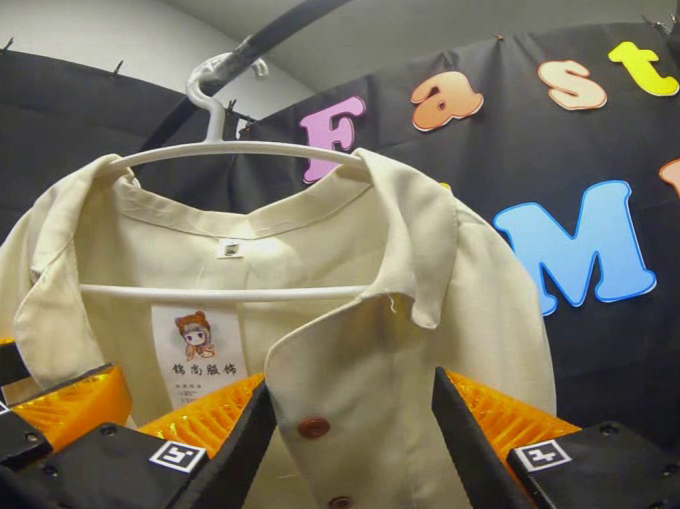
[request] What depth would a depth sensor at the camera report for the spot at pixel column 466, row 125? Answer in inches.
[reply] 30.2 in
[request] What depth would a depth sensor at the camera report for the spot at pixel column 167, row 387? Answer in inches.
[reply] 6.2 in
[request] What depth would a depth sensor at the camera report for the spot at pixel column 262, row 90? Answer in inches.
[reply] 88.6 in
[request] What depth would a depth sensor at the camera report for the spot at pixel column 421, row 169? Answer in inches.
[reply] 32.8 in
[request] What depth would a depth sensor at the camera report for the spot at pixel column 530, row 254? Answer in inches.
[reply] 24.0 in
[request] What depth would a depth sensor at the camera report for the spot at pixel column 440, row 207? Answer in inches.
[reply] 6.4 in
